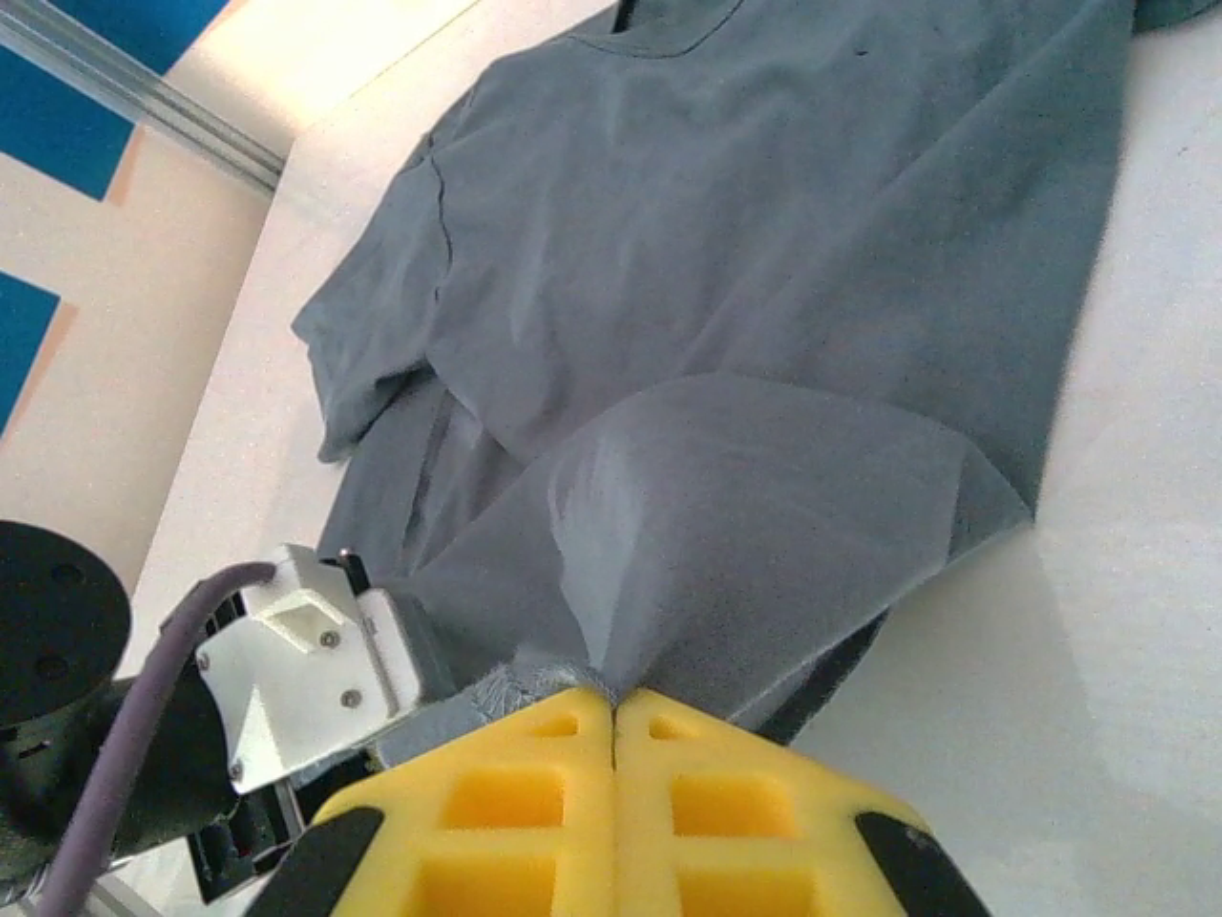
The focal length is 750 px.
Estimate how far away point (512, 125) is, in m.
0.482
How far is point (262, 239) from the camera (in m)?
0.778
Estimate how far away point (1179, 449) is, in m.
0.200
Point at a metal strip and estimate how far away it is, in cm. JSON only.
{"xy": [44, 37], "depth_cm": 70.3}
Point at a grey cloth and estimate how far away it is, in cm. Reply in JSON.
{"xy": [690, 342], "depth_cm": 32.9}
